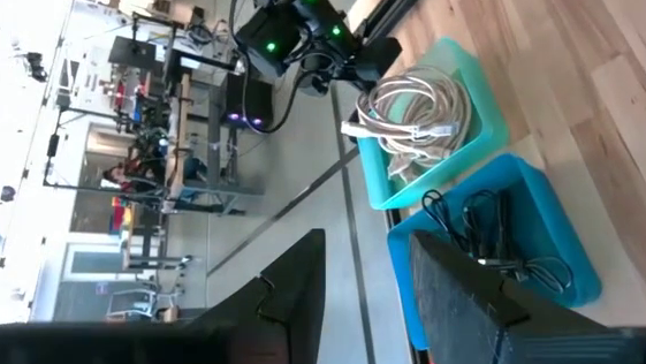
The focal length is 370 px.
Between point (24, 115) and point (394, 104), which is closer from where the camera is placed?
point (394, 104)

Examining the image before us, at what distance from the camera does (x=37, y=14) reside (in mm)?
3804

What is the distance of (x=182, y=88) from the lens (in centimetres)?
381.3

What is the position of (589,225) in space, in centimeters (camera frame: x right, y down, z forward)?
(30.3, 4.9, 41.2)

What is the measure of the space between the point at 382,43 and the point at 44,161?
4.081m

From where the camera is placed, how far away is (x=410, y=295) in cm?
56.9

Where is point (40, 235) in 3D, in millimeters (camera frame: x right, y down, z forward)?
(-2776, 528, 3709)

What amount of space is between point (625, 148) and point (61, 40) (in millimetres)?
4836

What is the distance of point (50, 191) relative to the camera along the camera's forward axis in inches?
148.94

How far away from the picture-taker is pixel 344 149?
2.524 metres

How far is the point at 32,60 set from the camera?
3736 mm

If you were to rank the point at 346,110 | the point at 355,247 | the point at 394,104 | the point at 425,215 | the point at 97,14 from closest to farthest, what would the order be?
the point at 425,215 < the point at 394,104 < the point at 355,247 < the point at 346,110 < the point at 97,14

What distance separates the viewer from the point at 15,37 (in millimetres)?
3664

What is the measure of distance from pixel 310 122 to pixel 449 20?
2.424 meters

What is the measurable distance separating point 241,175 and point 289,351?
4281mm

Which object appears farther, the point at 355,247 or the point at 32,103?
the point at 32,103

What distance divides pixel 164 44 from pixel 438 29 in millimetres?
4128

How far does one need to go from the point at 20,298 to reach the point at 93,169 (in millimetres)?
1357

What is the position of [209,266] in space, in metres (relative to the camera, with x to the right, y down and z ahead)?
(-1.481, 1.102, 4.879)

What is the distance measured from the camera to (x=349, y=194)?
2404mm

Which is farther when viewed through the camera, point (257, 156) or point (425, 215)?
point (257, 156)

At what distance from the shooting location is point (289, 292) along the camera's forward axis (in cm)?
6.8

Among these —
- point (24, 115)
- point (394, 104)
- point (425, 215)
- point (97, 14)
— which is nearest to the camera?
point (425, 215)
